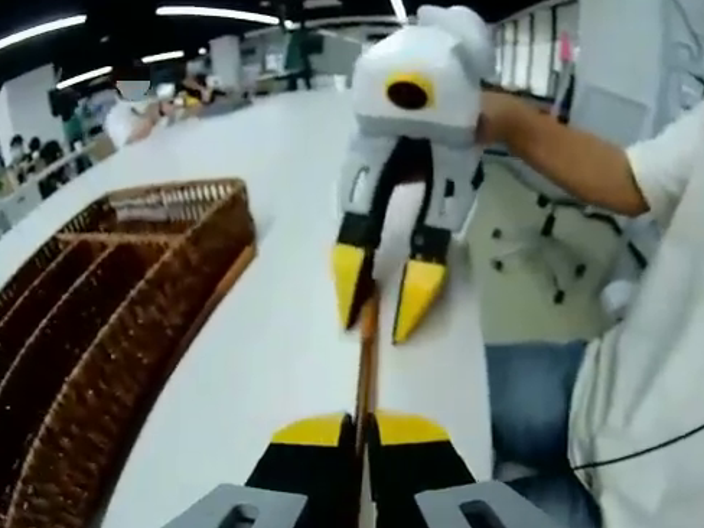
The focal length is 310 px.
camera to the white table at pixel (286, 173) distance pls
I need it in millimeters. 399 mm
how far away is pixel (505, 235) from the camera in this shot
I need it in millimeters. 1567 mm
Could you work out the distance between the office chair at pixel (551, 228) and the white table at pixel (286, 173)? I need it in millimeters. 1436 mm
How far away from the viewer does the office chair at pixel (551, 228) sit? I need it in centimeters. 131 cm
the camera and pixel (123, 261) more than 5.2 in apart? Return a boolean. True
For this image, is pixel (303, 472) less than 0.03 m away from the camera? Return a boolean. False
